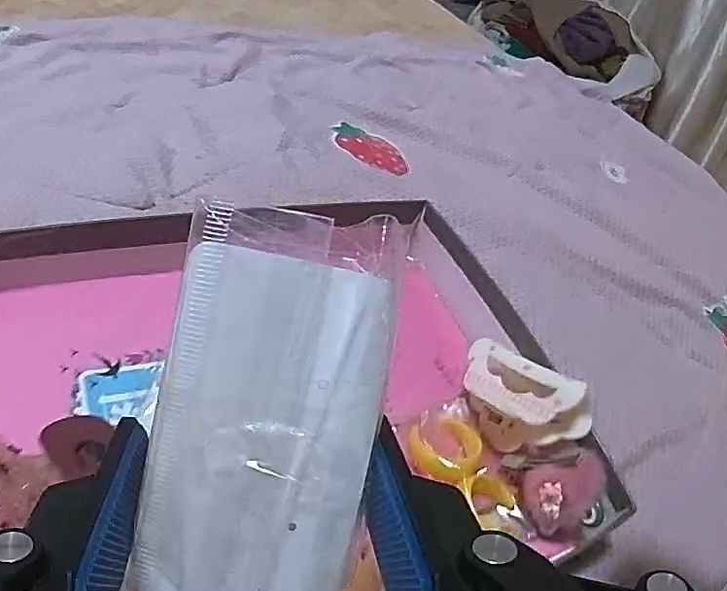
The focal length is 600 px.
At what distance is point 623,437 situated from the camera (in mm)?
330

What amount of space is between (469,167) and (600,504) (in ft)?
1.017

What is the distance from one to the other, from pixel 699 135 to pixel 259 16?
1336mm

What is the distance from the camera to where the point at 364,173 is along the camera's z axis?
1.450 ft

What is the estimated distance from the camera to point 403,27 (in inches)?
29.66

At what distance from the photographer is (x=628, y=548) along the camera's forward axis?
27.9cm

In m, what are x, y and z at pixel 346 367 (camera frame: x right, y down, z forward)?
(-0.003, 0.013, 0.107)

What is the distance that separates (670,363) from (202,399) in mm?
389

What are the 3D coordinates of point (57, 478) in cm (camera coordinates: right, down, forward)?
(-10.8, 6.7, 18.8)

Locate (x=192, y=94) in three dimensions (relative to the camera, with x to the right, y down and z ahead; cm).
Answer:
(-13.6, -16.7, 46.0)

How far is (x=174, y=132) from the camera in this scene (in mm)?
412

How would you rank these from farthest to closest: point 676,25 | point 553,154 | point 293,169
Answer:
point 676,25 > point 553,154 > point 293,169

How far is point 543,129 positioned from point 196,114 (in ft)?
1.201

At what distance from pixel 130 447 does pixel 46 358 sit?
193 mm

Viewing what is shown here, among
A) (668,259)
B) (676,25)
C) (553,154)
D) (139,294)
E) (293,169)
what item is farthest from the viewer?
(676,25)

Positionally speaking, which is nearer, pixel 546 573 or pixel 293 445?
pixel 546 573

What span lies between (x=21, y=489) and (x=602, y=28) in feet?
5.741

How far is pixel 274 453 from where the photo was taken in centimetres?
10.0

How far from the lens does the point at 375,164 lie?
17.94 inches

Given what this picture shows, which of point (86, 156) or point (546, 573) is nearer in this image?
point (546, 573)

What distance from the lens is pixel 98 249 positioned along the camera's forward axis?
0.293 m

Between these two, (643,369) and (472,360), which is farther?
(643,369)

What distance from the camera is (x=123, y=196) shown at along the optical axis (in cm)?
34.8
